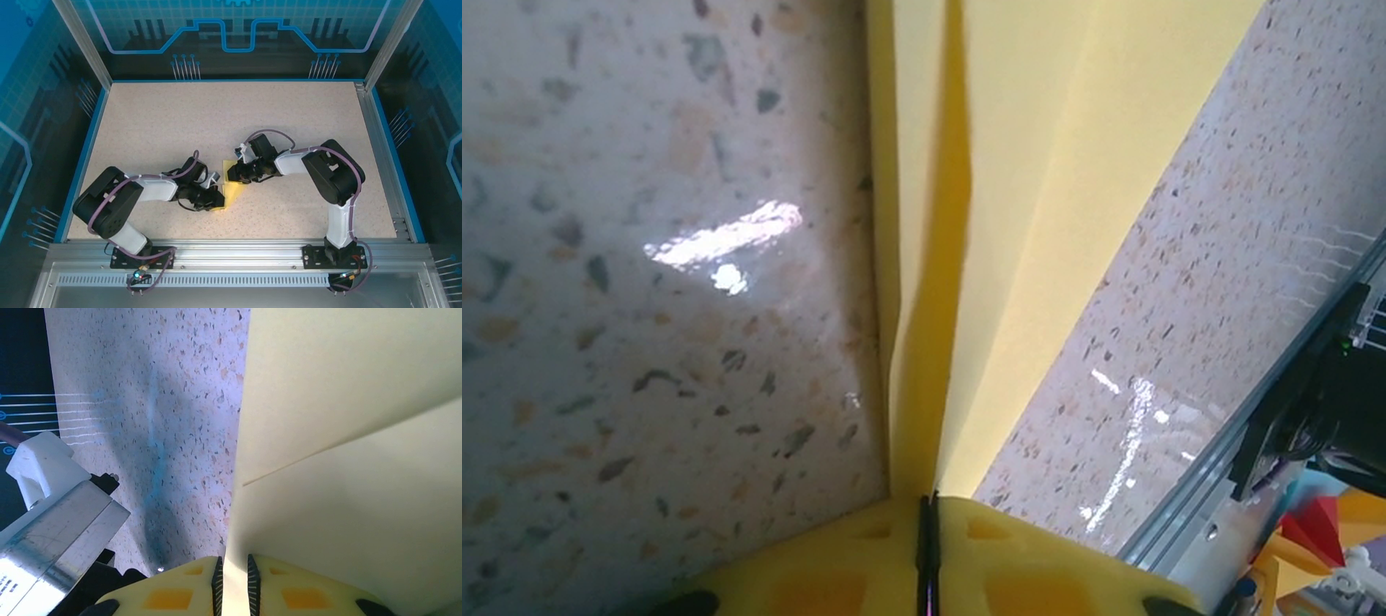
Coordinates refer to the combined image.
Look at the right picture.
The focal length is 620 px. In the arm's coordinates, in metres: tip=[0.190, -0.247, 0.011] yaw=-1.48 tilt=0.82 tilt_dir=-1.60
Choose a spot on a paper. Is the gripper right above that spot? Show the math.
Paper: pixel (1046, 162)
Spot straight below the gripper: (910, 514)
Gap right in the picture ≈ 0.025 m
Gap up in the picture ≈ 0.051 m
Picture right, in the arm's axes = (cos(yaw), sin(yaw)) = (cos(-1.48), sin(-1.48)) = (0.091, -0.996)
Picture up, in the arm's axes = (-sin(yaw), cos(yaw)) = (0.996, 0.091)
Move = gap right * picture right + gap up * picture up = 0.025 * (0.091, -0.996) + 0.051 * (0.996, 0.091) = (0.053, -0.020) m
Goal = tip + move = (0.190, -0.247) + (0.053, -0.020) = (0.243, -0.267) m
Distance to move = sqrt(0.053^2 + (-0.020)^2) = 0.057 m
Lined up (within 0.02 m)? 0.057 >= 0.02, so no
